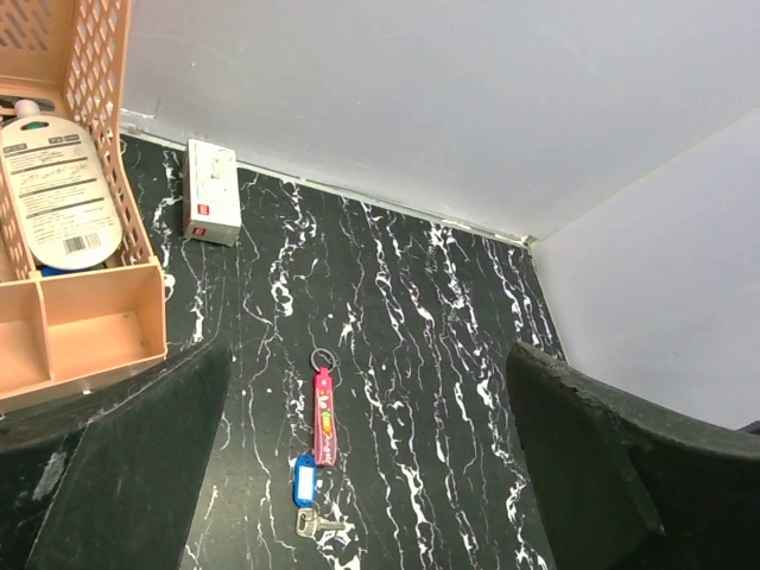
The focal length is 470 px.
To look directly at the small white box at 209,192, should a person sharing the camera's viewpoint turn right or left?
Left

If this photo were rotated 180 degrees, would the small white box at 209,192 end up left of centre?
No

